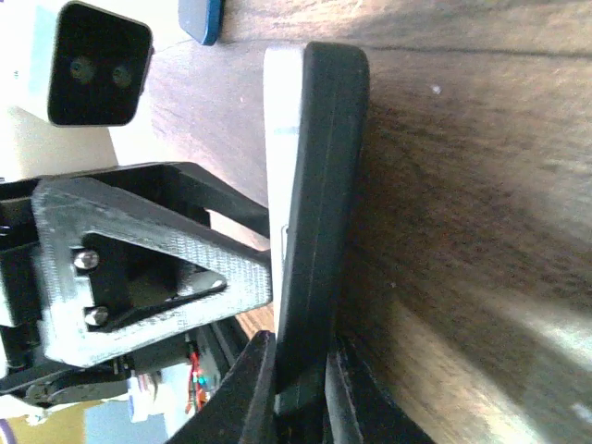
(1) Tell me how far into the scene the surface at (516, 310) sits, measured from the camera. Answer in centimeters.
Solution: Roughly 8.1 centimeters.
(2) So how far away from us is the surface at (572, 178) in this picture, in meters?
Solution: 0.068 meters from the camera.
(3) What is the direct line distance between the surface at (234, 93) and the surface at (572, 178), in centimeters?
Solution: About 18.4 centimeters, straight-line.
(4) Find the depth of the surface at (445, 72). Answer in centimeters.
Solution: Maybe 8.9 centimeters.
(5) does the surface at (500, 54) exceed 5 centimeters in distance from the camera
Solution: yep
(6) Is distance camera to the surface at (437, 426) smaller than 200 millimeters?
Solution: yep
